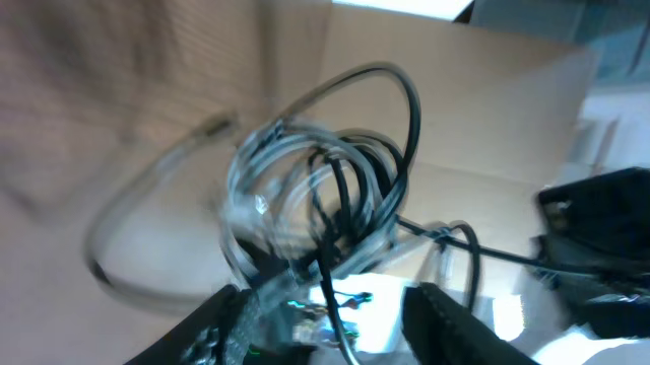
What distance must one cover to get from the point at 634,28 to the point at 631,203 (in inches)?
118.87

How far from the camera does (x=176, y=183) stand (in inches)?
11.44

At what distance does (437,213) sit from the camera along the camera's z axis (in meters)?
1.029

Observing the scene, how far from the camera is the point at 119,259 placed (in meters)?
0.233

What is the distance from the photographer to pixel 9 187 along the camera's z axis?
0.480ft

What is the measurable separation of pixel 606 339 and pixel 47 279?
0.327 m

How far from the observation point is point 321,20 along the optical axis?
0.855 m

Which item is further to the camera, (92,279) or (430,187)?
(430,187)

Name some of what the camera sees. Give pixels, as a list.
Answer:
- coil (325, 193)

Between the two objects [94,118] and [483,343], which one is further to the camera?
[94,118]

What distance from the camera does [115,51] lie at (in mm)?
192

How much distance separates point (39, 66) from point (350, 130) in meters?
0.890

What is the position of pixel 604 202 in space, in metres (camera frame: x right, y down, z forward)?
(0.178, 0.012, 0.210)

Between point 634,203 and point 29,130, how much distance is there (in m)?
0.330

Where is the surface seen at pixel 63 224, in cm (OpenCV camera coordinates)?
(-14.5, 2.3, 17.9)

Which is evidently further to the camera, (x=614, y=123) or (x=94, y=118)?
(x=614, y=123)

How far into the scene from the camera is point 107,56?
18.7cm

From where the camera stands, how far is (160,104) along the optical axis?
9.73 inches
